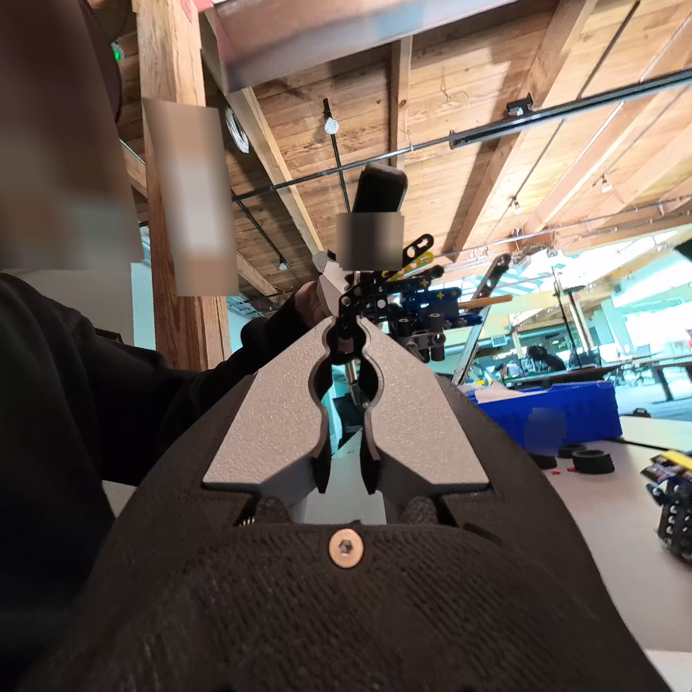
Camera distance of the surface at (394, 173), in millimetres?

260 mm

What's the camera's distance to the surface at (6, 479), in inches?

8.5 in

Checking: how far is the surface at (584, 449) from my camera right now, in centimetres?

46.2 cm

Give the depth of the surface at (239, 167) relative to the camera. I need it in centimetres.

302.2 cm

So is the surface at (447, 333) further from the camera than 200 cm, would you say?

Yes

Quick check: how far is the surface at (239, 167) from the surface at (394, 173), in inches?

135.5 in

